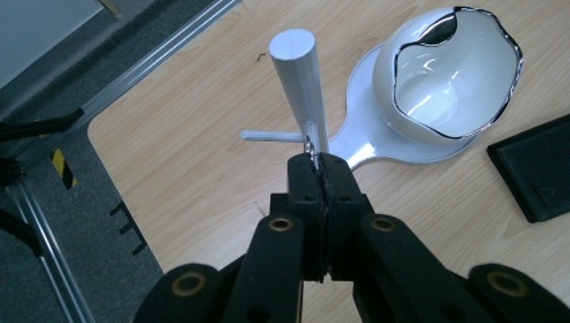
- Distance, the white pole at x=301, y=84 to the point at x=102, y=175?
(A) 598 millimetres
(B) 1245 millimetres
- B
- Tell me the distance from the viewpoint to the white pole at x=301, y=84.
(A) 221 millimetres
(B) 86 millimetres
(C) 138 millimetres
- C
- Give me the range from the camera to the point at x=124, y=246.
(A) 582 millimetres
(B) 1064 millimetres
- B
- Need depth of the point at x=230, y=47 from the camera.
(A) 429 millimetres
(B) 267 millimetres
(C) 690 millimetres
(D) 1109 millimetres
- A
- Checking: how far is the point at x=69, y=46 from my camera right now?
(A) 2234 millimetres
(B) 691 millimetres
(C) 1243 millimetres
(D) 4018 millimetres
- C
